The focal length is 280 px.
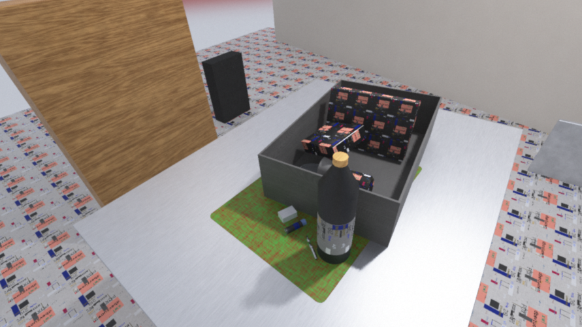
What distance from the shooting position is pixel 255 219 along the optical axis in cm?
83.3

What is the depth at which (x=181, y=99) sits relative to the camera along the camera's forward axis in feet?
5.802

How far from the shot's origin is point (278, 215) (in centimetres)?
83.1

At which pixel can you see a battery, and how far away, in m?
(295,226), 0.784 m

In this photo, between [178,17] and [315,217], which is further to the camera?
[178,17]

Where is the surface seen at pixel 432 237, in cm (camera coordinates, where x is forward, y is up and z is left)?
(75.2, -20.1, -38.2)

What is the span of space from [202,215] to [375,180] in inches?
22.44

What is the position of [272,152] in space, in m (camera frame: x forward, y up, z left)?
(0.857, 0.034, 0.057)

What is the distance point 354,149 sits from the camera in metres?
1.074

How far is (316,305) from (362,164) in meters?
0.530

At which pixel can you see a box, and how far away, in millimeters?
[377, 119], 975 millimeters

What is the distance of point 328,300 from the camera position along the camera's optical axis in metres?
0.637

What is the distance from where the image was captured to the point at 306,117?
99.8cm

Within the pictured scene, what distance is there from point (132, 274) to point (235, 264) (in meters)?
0.263

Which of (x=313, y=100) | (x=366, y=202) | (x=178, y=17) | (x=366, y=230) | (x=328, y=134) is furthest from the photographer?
(x=178, y=17)

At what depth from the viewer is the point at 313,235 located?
777mm

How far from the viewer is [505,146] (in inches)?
41.19

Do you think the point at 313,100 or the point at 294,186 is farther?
the point at 313,100

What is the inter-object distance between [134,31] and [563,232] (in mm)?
2797
